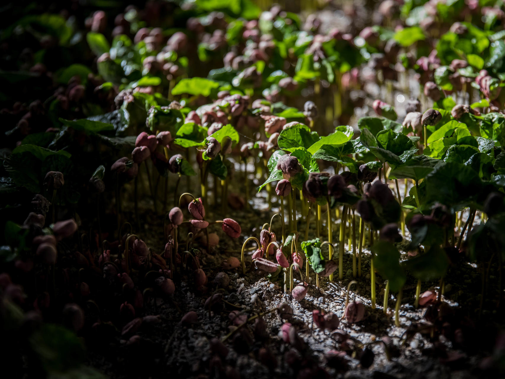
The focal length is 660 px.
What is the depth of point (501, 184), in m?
0.348
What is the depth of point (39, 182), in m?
0.398
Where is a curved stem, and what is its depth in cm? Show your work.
Pixel: (329, 234)
Opposite edges: (328, 196), (332, 280)
Size in the image = √((332 − 328)² + (280 − 196)²) = 84 px
Actual size ≈ 5.1 cm
Depth = focal length × actual size ÷ size in the image = 660 × 5.1 ÷ 84 = 40.1 cm
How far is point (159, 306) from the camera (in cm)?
38.8
